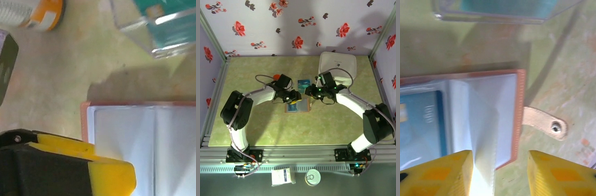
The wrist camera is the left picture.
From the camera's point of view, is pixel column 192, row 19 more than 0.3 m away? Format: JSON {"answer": false}
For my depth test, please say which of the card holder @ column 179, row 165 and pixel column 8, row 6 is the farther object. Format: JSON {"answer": "pixel column 8, row 6"}
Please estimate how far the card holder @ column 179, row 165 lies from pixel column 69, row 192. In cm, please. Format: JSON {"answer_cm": 9.7}
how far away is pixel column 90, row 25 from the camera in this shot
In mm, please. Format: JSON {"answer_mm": 265}
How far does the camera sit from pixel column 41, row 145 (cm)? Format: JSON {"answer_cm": 15.4}
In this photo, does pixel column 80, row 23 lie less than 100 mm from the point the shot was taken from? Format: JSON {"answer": false}
